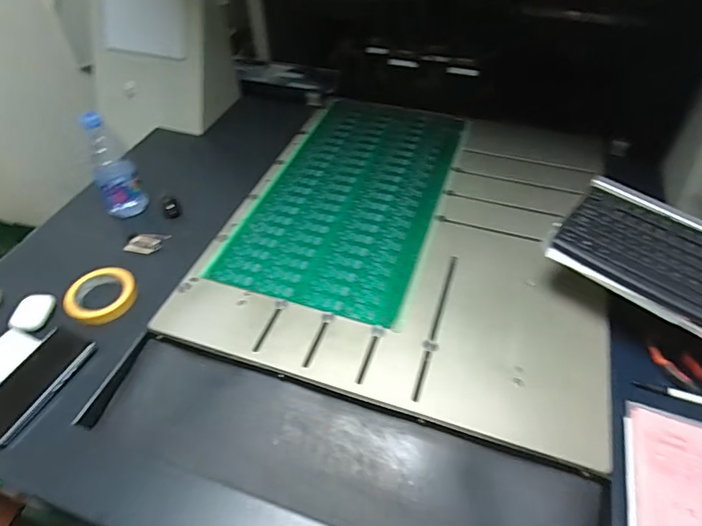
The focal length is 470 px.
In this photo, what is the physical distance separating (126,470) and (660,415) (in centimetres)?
68.6

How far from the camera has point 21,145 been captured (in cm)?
166.1

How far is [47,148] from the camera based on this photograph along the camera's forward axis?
1737 millimetres

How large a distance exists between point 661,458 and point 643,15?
3.164 feet

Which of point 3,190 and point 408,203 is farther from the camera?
point 3,190

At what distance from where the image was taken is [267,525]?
1.756 ft

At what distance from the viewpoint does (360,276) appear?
76.7cm

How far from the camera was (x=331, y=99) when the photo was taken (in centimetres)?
116.2

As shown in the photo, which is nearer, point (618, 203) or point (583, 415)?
point (583, 415)

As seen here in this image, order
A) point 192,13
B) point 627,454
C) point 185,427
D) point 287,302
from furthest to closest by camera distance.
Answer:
1. point 192,13
2. point 287,302
3. point 185,427
4. point 627,454

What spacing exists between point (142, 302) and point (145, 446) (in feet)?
0.779

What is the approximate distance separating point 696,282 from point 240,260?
65.9cm

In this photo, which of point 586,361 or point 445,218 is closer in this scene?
point 586,361

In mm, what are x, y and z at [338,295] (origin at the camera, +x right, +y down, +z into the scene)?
(-20, 51, 738)

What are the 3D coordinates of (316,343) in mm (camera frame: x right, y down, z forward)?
(-50, 116, 679)

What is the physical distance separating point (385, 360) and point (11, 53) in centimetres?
164.6

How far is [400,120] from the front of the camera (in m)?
1.095

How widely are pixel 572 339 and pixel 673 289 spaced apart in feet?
0.476

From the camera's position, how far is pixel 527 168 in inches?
37.38

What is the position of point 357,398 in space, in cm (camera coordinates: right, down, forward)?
(0.9, 18.3, 63.2)

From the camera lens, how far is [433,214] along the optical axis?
0.868 metres

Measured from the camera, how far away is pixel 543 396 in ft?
2.040

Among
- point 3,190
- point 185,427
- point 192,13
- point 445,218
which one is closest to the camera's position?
point 185,427
